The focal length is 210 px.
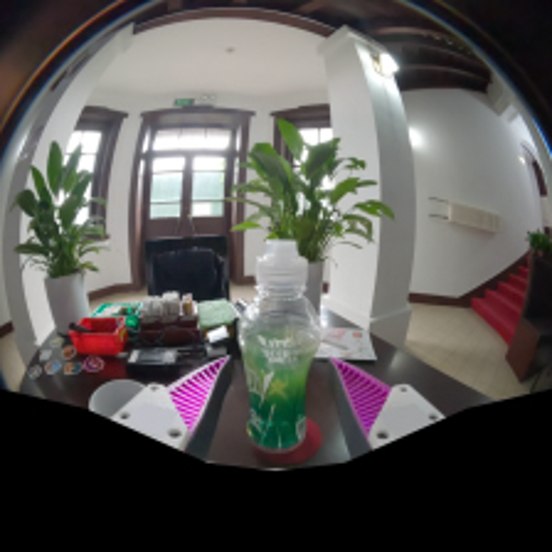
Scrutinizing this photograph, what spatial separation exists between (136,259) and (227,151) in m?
2.667

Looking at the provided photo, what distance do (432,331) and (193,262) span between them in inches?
100.68

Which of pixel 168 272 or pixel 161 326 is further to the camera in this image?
pixel 168 272

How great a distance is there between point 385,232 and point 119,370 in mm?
1531

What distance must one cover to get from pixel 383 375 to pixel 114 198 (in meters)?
4.287

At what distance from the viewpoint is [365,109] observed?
112.7cm

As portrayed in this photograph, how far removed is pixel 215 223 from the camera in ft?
12.874

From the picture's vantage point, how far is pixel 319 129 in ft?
11.104

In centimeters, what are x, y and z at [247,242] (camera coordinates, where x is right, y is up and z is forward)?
(-54.0, 58.3, 386.4)

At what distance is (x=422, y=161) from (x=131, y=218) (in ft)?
16.485

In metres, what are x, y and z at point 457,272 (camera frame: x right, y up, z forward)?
(2.921, 0.040, 2.556)

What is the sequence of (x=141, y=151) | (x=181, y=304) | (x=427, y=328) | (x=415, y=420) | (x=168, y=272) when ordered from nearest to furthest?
(x=415, y=420), (x=181, y=304), (x=168, y=272), (x=427, y=328), (x=141, y=151)

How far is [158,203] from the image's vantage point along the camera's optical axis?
3.433 metres

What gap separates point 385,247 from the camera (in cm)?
133.8

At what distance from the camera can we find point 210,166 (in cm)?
362.4

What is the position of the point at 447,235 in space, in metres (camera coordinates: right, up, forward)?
(2.697, 0.626, 2.560)

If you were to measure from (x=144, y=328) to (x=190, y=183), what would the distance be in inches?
151.50

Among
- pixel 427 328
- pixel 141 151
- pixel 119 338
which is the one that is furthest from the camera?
pixel 141 151

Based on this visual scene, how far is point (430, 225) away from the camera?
8.863 feet

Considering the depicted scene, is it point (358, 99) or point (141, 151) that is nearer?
point (358, 99)

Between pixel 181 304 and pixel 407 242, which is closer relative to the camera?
pixel 181 304

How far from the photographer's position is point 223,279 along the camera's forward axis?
1.064 meters

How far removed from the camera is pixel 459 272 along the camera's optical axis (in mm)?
2529
